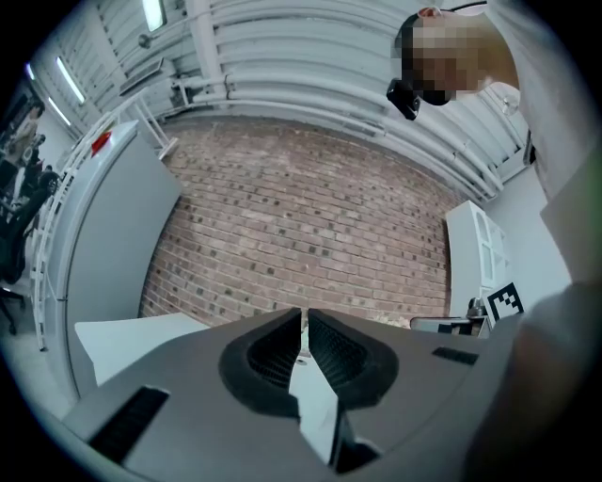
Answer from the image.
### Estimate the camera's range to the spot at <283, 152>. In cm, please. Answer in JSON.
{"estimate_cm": 100.7}

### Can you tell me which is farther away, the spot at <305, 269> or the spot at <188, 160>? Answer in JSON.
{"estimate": "spot at <188, 160>"}

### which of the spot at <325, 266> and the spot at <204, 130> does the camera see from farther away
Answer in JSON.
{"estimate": "spot at <204, 130>"}

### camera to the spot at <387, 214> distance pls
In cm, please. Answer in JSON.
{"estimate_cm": 93.0}

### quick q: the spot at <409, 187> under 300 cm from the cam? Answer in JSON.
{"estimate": true}

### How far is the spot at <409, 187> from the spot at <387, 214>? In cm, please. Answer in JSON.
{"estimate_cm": 45.7}

